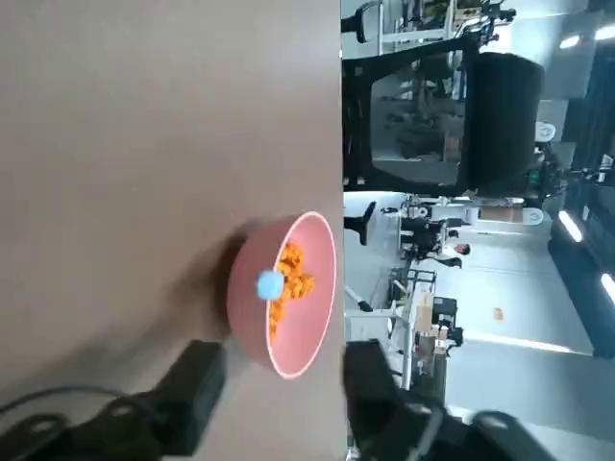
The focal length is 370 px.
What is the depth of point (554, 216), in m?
7.32
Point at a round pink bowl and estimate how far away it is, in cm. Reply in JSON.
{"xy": [302, 328], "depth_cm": 35.1}
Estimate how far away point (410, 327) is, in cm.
230.1
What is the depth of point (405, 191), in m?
1.36
